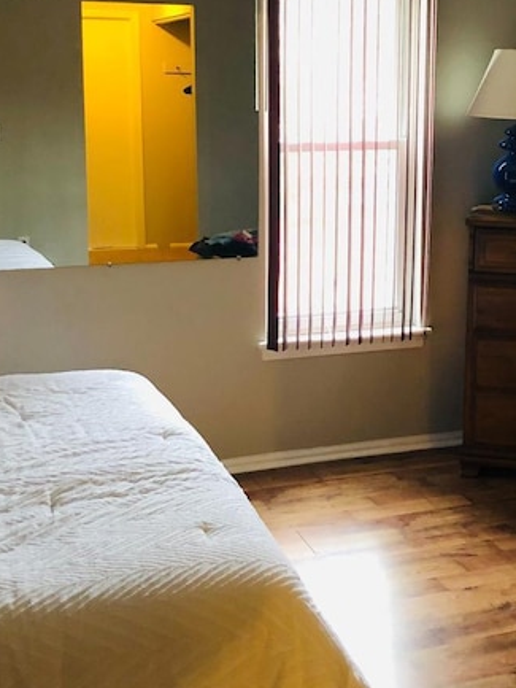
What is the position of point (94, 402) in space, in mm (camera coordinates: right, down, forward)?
(-444, 156, 2843)

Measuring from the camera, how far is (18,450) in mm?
2517

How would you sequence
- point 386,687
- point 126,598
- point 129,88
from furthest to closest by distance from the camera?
1. point 129,88
2. point 386,687
3. point 126,598

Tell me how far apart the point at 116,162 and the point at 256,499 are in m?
1.32

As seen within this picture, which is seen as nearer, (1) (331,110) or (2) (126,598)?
(2) (126,598)

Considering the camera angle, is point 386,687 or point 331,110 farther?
point 331,110

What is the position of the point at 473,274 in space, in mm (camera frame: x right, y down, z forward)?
(810, -261, 3761)

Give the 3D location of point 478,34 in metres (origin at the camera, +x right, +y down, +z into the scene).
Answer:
(0.88, -1.24, 3.93)

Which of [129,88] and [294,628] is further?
[129,88]

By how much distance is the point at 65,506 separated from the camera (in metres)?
2.18

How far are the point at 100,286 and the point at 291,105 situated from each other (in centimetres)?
98

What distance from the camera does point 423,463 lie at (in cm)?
415

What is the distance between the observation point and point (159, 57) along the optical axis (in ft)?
11.8

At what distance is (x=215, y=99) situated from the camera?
3705mm

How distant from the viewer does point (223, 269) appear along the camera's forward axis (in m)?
3.90

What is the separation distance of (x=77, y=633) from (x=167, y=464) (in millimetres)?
652

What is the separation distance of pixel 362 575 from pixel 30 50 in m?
2.07

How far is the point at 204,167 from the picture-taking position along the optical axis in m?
3.75

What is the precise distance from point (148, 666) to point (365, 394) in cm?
252

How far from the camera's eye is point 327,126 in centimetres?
380

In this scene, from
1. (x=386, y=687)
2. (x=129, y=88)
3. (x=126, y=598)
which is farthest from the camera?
(x=129, y=88)

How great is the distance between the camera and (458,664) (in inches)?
108

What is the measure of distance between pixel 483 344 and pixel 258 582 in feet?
7.06
